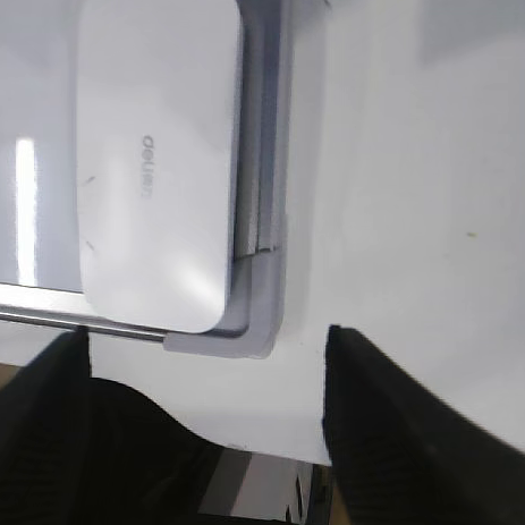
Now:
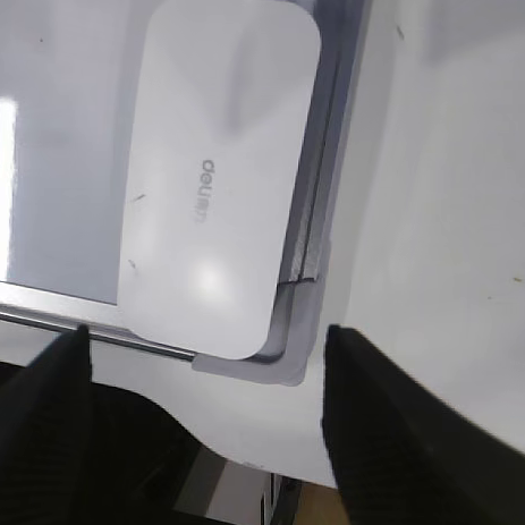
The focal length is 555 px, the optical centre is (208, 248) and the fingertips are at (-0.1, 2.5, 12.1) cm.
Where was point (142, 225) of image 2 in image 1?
[94, 207]
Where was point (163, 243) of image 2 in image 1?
[116, 222]
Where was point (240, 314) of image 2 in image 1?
[196, 286]
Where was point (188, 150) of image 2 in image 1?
[127, 127]
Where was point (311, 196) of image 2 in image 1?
[258, 167]
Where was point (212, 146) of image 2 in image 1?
[148, 122]
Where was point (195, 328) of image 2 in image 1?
[157, 305]
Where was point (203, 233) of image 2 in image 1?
[151, 209]
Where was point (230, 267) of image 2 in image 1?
[182, 241]
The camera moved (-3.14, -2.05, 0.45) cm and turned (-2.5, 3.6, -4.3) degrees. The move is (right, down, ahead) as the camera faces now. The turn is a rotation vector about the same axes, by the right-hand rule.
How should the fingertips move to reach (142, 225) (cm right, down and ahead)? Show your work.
In image 1: (94, 207)
Lens distortion: small
Without the rotation = (94, 207) rotated by (2.5, -3.6, 4.3) degrees = (61, 172)
Shift in x = 61 − 142 = -81 px
Pixels from centre = 61 − 208 = -147 px
Depth = (focal length × move right − pixels from centre × move ahead) ÷ shift = (555 × (-3.14) − (-147) × 0.45) ÷ (-81) = (-1742.7 − (-66.15)) ÷ (-81) = -1676.55 ÷ (-81) = 20.7 cm
Right of the camera = (x − centre x) × depth ÷ focal length = (142 − 208) × 20.7 ÷ 555 = -2.5 cm
Down from the camera = (y − centre y) × depth ÷ focal length = (225 − 248) × 20.7 ÷ 555 = -0.9 cm
From the fingertips = (right, down, depth) − fingertips = (-2.5, -0.9, 20.7) − (-0.1, 2.5, 12.1) = (-2.4, -3.4, 8.6) cm
Between the fingers? no
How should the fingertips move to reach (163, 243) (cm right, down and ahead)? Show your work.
In image 1: (116, 222)
Lens distortion: small
Without the rotation = (116, 222) rotated by (2.5, -3.6, 4.3) degrees = (83, 189)
Shift in x = 83 − 163 = -80 px
Pixels from centre = 83 − 208 = -125 px
Depth = (focal length × move right − pixels from centre × move ahead) ÷ shift = (555 × (-3.14) − (-125) × 0.45) ÷ (-80) = (-1742.7 − (-56.25)) ÷ (-80) = -1686.45 ÷ (-80) = 21.1 cm
Right of the camera = (x − centre x) × depth ÷ focal length = (163 − 208) × 21.1 ÷ 555 = -1.7 cm
Down from the camera = (y − centre y) × depth ÷ focal length = (243 − 248) × 21.1 ÷ 555 = -0.2 cm
From the fingertips = (right, down, depth) − fingertips = (-1.7, -0.2, 21.1) − (-0.1, 2.5, 12.1) = (-1.6, -2.7, 9.0) cm
Between the fingers? no
